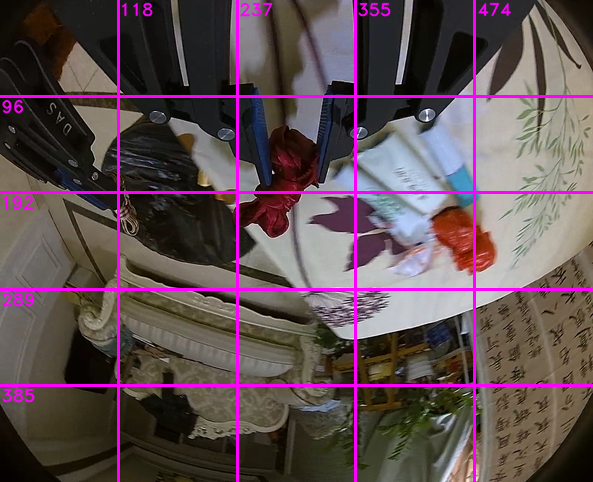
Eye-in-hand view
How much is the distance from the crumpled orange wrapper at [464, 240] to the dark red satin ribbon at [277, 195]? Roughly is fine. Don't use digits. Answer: One hundred fifty-eight millimetres
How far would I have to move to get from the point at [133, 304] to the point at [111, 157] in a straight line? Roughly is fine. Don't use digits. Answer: One thousand three hundred seventy-eight millimetres
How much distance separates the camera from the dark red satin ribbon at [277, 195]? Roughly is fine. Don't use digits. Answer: One hundred twenty-one millimetres
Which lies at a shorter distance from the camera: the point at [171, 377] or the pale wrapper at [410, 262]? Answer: The pale wrapper at [410, 262]
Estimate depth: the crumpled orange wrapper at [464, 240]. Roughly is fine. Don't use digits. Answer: One hundred fifty-two millimetres
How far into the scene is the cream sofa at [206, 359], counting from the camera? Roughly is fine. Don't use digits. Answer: One thousand two hundred seventy-one millimetres
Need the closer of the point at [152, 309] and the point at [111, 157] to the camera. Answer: The point at [111, 157]
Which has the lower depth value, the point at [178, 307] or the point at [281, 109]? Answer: The point at [281, 109]
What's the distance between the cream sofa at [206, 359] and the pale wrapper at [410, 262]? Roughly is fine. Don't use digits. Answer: One thousand five hundred twenty-two millimetres
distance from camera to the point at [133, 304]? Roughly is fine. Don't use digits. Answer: One thousand one hundred eighty millimetres
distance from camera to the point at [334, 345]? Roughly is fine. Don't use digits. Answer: One thousand three hundred sixty-three millimetres
